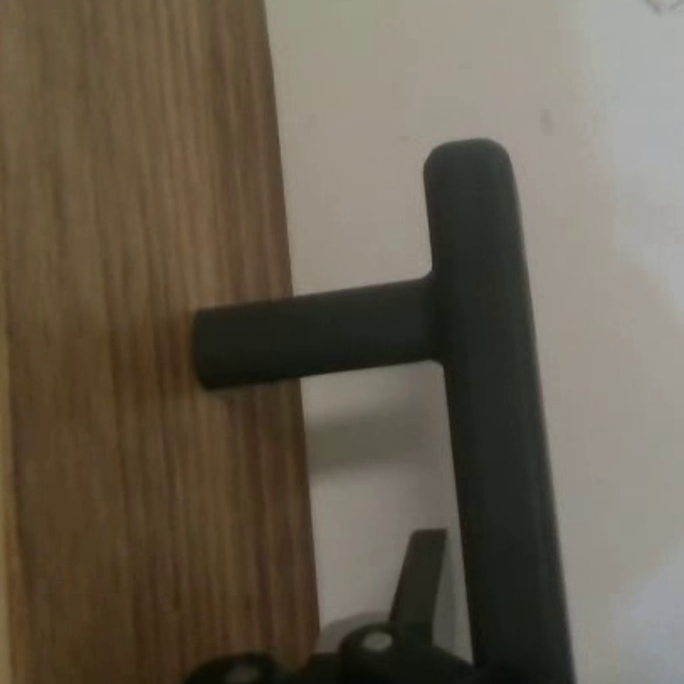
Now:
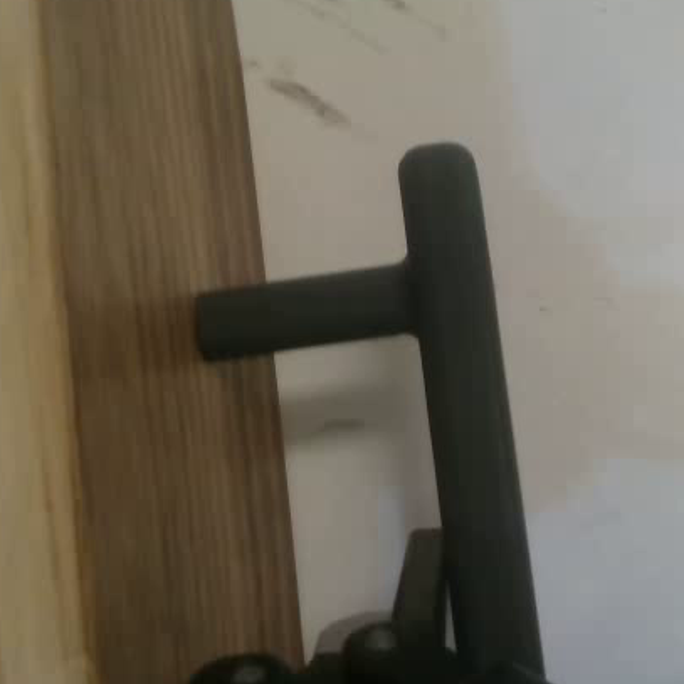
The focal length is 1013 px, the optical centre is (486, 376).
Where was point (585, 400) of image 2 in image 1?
out of view
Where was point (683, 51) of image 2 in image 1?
out of view
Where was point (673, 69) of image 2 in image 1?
out of view
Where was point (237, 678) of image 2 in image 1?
on the gripper
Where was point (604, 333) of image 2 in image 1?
out of view
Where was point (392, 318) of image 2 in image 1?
moved
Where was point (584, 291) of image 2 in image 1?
out of view
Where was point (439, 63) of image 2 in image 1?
out of view
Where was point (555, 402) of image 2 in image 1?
out of view
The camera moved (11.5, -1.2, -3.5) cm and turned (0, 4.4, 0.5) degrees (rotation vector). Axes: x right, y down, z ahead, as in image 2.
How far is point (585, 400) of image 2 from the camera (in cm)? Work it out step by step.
Same point in image 1: out of view, so can't triangulate
Depth by eye ≈ 24.7 cm
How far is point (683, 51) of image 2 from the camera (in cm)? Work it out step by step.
Same point in image 1: out of view, so can't triangulate
Depth by eye ≈ 25.6 cm
